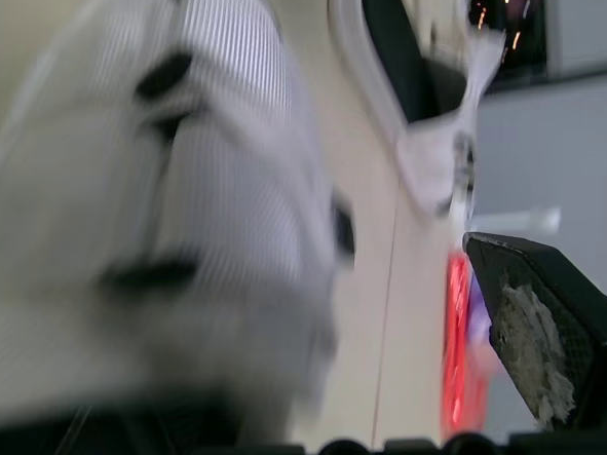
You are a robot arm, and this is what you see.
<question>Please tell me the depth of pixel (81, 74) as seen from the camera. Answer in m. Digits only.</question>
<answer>0.095</answer>
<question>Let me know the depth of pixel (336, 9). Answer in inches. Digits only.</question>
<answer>9.2</answer>
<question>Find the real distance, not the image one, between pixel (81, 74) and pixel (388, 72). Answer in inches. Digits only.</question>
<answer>8.6</answer>
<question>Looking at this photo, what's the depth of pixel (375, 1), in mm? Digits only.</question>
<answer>257</answer>
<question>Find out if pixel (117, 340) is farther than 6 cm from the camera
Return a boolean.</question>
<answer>True</answer>
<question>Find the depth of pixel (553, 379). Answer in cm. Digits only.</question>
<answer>7.0</answer>
